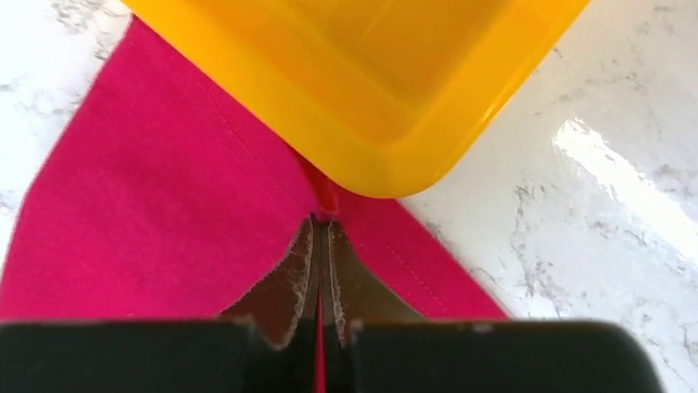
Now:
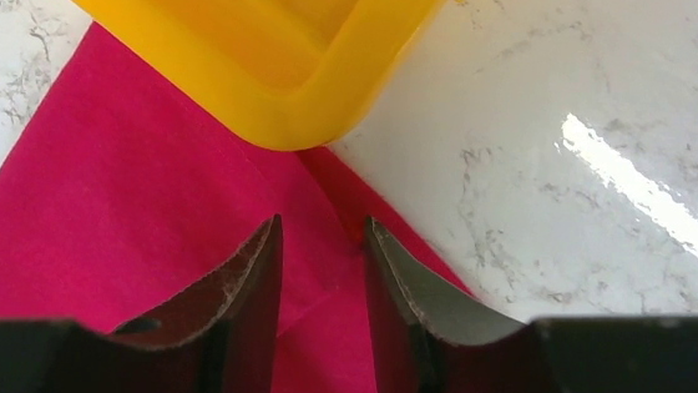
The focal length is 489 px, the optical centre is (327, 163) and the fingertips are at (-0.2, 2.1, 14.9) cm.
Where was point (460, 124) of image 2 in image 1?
[515, 162]
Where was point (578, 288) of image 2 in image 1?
[623, 320]
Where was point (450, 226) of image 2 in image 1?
[502, 256]
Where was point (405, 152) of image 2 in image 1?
[461, 186]
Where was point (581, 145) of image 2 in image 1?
[631, 187]
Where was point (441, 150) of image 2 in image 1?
[496, 185]
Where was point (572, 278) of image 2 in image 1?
[617, 310]
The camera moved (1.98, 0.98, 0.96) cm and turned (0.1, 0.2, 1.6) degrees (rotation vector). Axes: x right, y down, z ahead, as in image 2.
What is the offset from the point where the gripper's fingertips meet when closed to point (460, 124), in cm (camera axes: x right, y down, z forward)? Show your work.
Same point in image 1: (515, 162)
Lens distortion: small
Without the rotation = (515, 162) rotated by (-0.1, -0.2, -1.6) degrees = (513, 158)
Disparity in x = 513 - 460 = 53 px
Pixels from centre = 513 - 327 = 186 px
Depth = (focal length · move right - pixels from centre · move ahead) / disparity = (489 · 1.98 - 186 · 0.96) / 53 = (968.22 - 178.56) / 53 = 789.66 / 53 = 14.9 cm
Right of the camera = (x - centre x) · depth / focal length = (460 - 327) · 14.9 / 489 = 4.1 cm
Down from the camera = (y - centre y) · depth / focal length = (124 - 163) · 14.9 / 489 = -1.2 cm
Offset = (right, down, depth) - fingertips = (4.1, -1.2, 14.9) - (-0.2, 2.1, 14.9) = (4.3, -3.3, 0.0) cm
Between the fingers? no
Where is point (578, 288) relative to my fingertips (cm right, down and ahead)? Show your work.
Same point in image 1: (623, 320)
Lens distortion: small
Without the rotation = (623, 320) rotated by (-0.1, -0.2, -1.6) degrees = (625, 312)
Disparity in x = 625 - 578 = 47 px
Pixels from centre = 625 - 327 = 298 px
Depth = (focal length · move right - pixels from centre · move ahead) / disparity = (489 · 1.98 - 298 · 0.96) / 47 = (968.22 - 286.08) / 47 = 682.14 / 47 = 14.5 cm
Right of the camera = (x - centre x) · depth / focal length = (578 - 327) · 14.5 / 489 = 7.4 cm
Down from the camera = (y - centre y) · depth / focal length = (288 - 163) · 14.5 / 489 = 3.7 cm
Offset = (right, down, depth) - fingertips = (7.4, 3.7, 14.5) - (-0.2, 2.1, 14.9) = (7.6, 1.6, -0.4) cm
Between the fingers? no
